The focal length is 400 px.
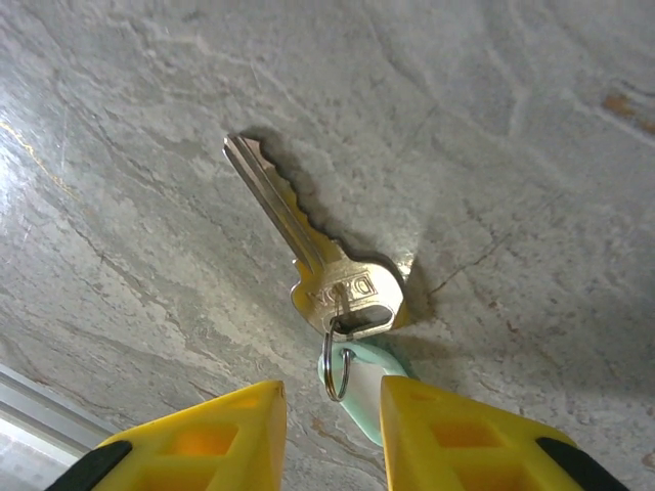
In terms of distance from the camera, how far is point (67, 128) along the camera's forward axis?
0.081 meters

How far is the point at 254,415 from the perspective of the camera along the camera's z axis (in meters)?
0.073

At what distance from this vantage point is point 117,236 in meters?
0.096

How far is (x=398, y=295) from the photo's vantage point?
8.5 centimetres

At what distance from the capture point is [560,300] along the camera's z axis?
0.255ft

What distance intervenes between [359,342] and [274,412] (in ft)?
0.086

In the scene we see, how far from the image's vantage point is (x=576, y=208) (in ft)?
0.218

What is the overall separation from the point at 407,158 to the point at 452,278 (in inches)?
1.08

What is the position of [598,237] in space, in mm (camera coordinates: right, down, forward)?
(47, -1, 68)

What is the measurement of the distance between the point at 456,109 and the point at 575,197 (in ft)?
0.082

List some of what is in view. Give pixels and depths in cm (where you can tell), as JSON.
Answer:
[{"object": "small wire ring", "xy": [335, 358]}, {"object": "silver key", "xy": [307, 246], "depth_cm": 8.2}]

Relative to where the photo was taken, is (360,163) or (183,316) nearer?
(360,163)

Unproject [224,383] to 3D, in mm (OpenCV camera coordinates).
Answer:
(-32, 43, 123)

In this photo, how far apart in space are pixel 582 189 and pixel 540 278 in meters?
0.019

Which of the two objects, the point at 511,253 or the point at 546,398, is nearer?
the point at 511,253

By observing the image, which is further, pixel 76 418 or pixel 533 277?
pixel 76 418

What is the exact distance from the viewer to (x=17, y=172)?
91 millimetres

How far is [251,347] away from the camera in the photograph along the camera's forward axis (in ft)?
0.359
